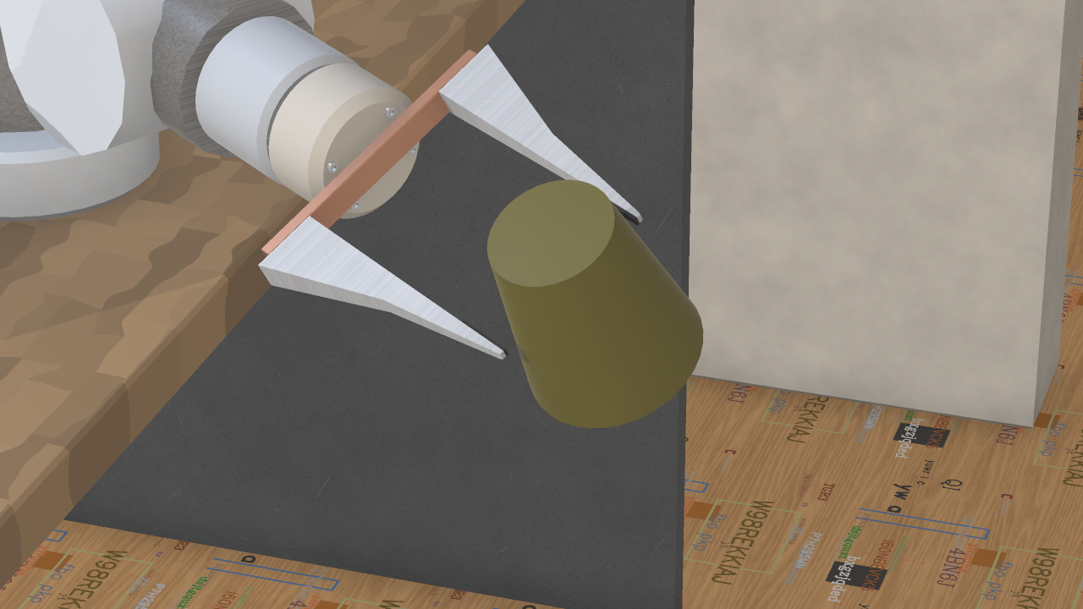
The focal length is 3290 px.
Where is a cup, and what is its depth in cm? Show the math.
Pixel: (590, 307)
Endpoints: (559, 180), (637, 419)
Apparent size = sqrt((637 - 559)^2 + (419 - 180)^2) = 251 px
Physical size ≈ 9.9 cm
Depth = focal length * physical size / apparent size = 3290 * 9.9 / 251 = 129.8 cm
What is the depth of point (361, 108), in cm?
135.0
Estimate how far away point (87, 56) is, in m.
1.419
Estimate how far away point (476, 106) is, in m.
1.354
